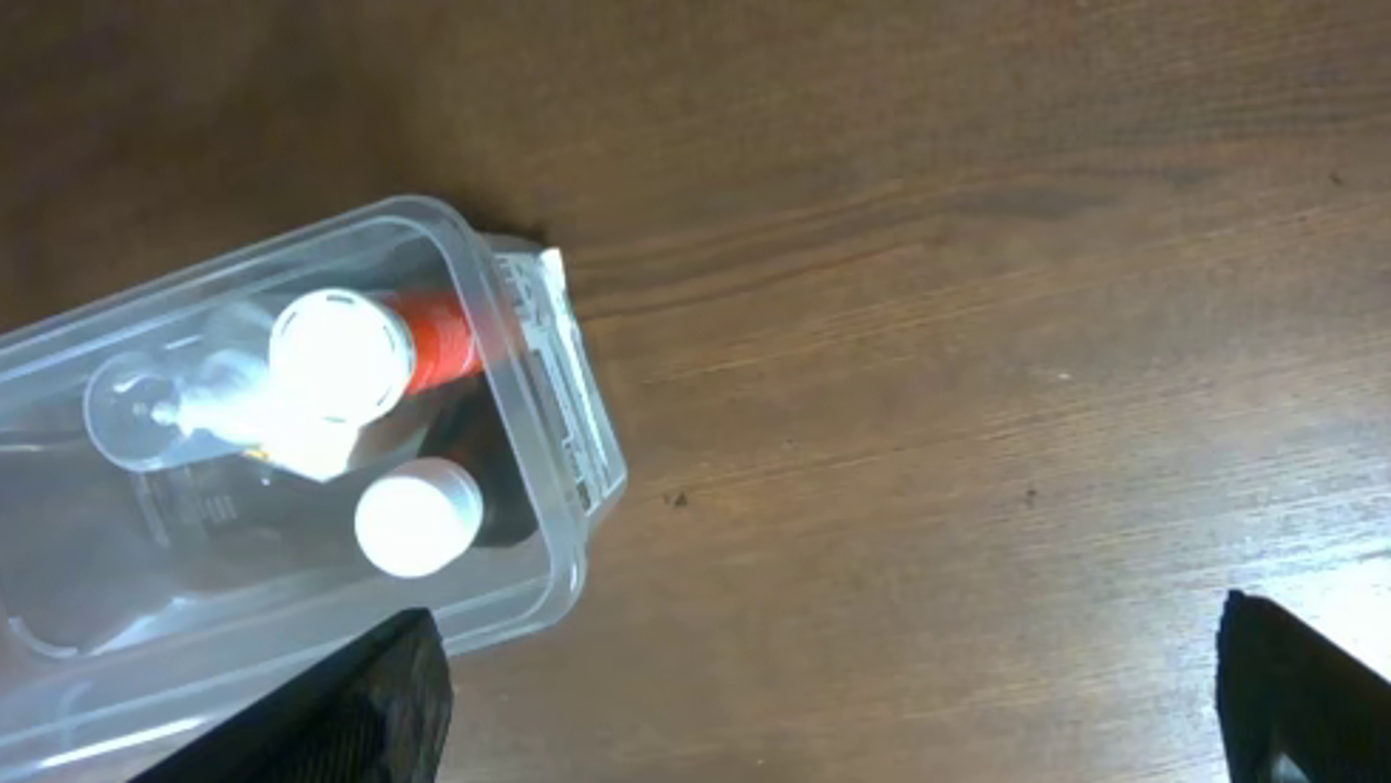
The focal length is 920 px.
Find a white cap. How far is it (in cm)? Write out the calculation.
Pixel: (421, 500)
Edges: (361, 547), (478, 489)
Size in the image = √((478 - 361)² + (547 - 489)²) = 131 px
Real size ≈ 3.5 cm
Depth = focal length × real size / size in the image = 920 × 3.5 / 131 = 24.6 cm
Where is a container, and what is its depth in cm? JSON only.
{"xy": [117, 594], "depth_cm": 39.3}
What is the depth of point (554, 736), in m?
0.380
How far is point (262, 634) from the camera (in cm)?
38.8
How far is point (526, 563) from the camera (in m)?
0.306
